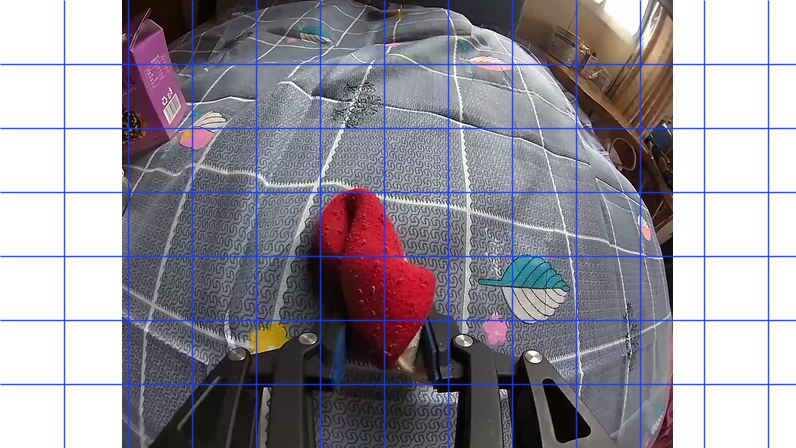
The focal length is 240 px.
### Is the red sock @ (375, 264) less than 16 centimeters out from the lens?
Yes.

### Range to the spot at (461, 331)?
It's 12.1 centimeters away.

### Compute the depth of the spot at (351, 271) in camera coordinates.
9.7 centimeters.

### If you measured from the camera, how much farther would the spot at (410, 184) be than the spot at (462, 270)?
About 2.4 centimeters.

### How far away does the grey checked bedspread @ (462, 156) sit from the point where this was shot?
Roughly 18.9 centimeters from the viewpoint.

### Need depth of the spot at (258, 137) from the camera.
15.3 centimeters from the camera.

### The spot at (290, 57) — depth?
26.0 centimeters, roughly.

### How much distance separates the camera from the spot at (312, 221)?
Maybe 13.8 centimeters.

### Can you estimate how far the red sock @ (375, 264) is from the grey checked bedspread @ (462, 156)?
approx 13.5 centimeters

